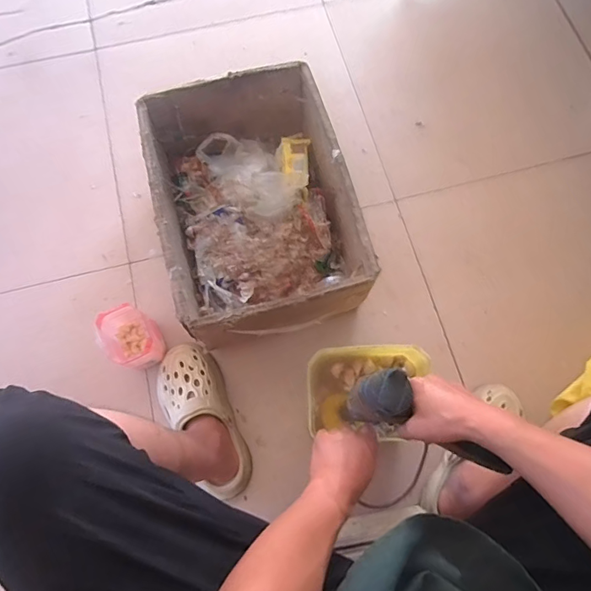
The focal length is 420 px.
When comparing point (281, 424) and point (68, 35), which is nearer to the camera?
point (281, 424)

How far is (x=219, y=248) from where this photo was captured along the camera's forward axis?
0.812 metres

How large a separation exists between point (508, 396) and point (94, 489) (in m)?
0.681

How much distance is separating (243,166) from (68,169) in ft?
1.424

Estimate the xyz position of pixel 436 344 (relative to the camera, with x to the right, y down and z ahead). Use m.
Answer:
(0.280, 0.098, 0.843)

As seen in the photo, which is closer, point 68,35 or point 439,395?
point 439,395

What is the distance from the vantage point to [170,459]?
516 mm

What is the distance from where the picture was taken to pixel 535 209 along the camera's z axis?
90.6 cm

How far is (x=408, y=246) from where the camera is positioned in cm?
89.7

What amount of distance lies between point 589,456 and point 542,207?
0.663 m

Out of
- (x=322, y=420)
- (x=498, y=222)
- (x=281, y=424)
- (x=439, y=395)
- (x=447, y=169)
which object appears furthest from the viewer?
(x=447, y=169)

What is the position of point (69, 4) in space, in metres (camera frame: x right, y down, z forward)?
(-0.580, -0.748, 1.088)

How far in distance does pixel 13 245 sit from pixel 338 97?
800 mm

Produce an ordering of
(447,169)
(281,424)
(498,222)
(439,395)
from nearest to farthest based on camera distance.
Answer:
(439,395)
(281,424)
(498,222)
(447,169)

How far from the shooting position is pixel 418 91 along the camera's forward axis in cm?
97.5

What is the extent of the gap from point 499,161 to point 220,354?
765 millimetres

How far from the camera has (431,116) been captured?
978mm

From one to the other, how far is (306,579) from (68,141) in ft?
3.305

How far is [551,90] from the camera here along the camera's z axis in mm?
1021

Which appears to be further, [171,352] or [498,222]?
[498,222]

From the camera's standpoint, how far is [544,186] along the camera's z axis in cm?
90.3

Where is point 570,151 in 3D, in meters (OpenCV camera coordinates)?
(0.665, -0.347, 1.023)

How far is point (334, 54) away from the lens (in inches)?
41.38
